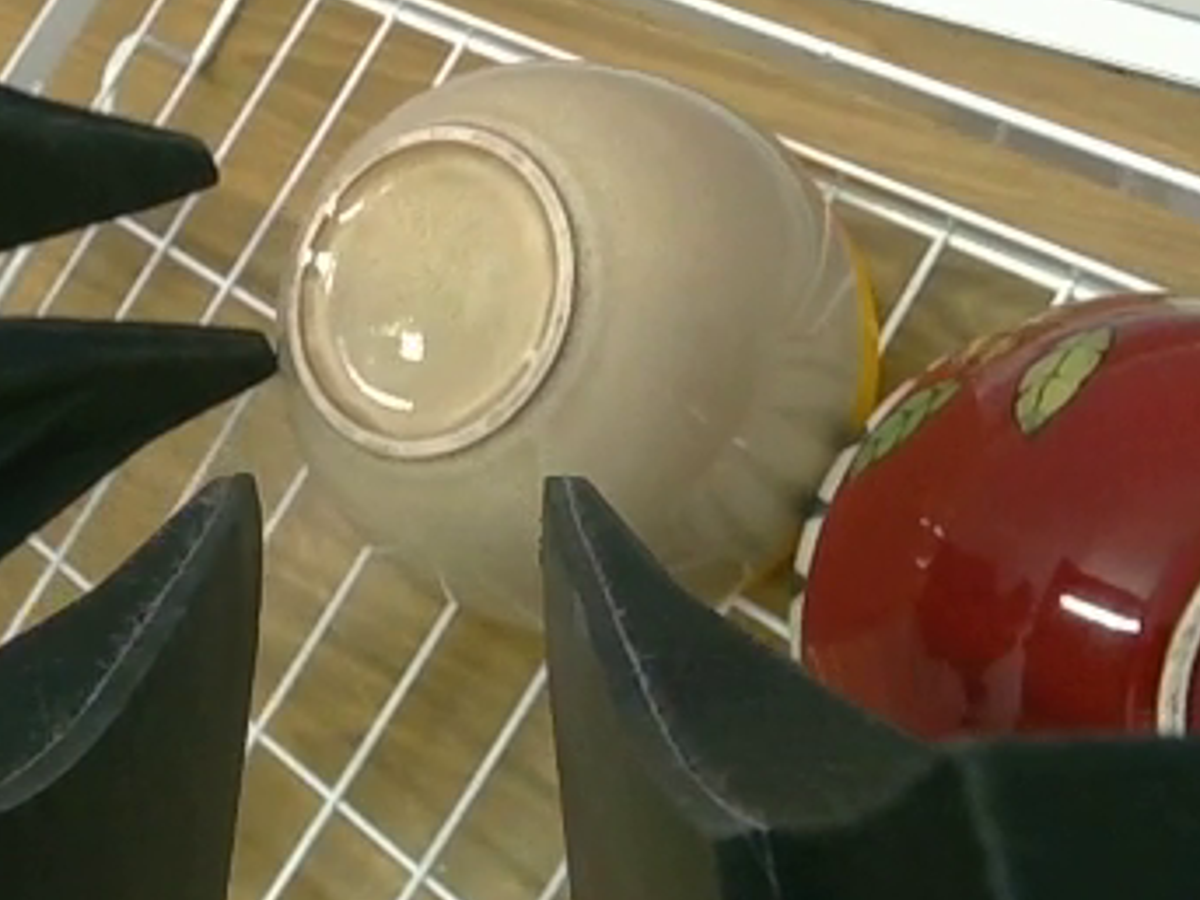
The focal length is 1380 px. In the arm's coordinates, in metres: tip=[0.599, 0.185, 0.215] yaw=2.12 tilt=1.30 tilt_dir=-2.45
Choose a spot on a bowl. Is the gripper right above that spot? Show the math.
Bowl: at (565, 267)
Spot straight below the gripper: (801, 707)
Offset right in the image ≈ -0.003 m
Offset up in the image ≈ 0.056 m
Image right, in the arm's axes = (cos(yaw), sin(yaw)) = (cos(2.12), sin(2.12)) = (-0.522, 0.853)
Image up, in the arm's axes = (-sin(yaw), cos(yaw)) = (-0.853, -0.522)
Move = offset right * image right + offset up * image up = -0.003 * (-0.522, 0.853) + 0.056 * (-0.853, -0.522) = (-0.046, -0.032) m
New position = tip + move = (0.599, 0.185) + (-0.046, -0.032) = (0.553, 0.153) m
Length of the move = sqrt((-0.046)^2 + (-0.032)^2) = 0.056 m
Lined up (within 0.02 m)? 0.056 >= 0.02, so no
